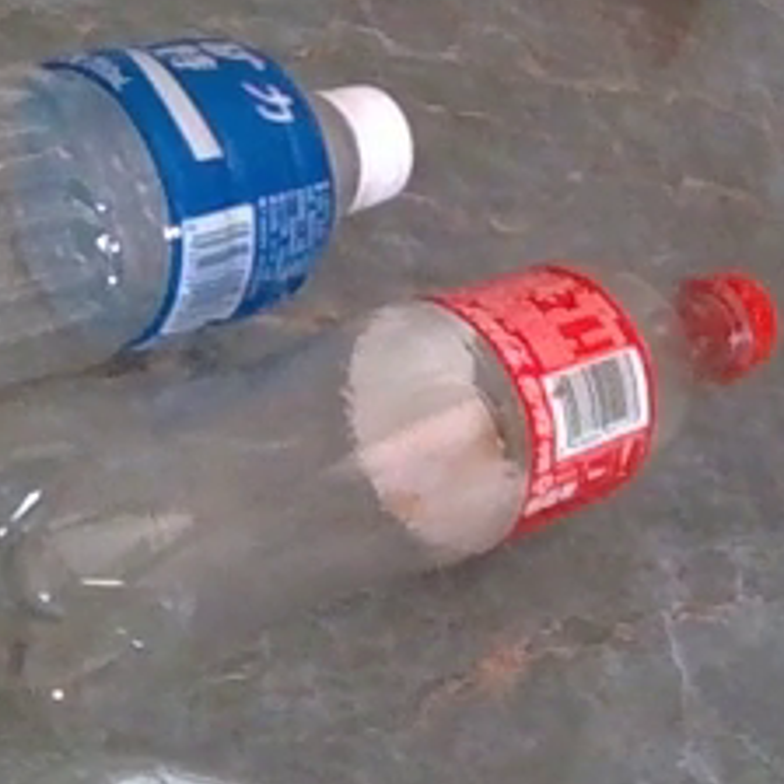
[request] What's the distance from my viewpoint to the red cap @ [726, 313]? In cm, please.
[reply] roughly 40.4 centimetres
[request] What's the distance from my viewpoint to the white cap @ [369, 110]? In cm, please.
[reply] roughly 33.7 centimetres
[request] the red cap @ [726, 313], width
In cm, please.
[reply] roughly 2.7 centimetres
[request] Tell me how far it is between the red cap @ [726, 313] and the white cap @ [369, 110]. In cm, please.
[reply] roughly 12.7 centimetres
